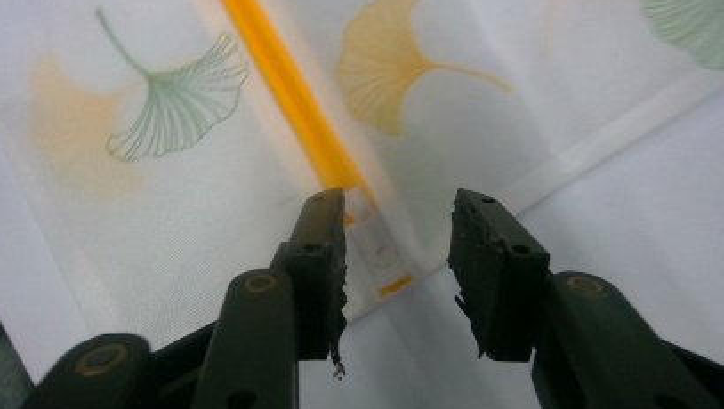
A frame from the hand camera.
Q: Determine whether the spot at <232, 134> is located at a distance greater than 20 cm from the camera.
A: No
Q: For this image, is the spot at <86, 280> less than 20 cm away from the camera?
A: Yes
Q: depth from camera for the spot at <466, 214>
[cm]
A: It's 9.3 cm away.
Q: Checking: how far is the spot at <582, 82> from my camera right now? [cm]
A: Looks like 15.3 cm.
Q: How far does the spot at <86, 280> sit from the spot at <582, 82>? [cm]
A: They're about 20.2 cm apart.
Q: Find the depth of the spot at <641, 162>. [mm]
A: Looks like 153 mm.
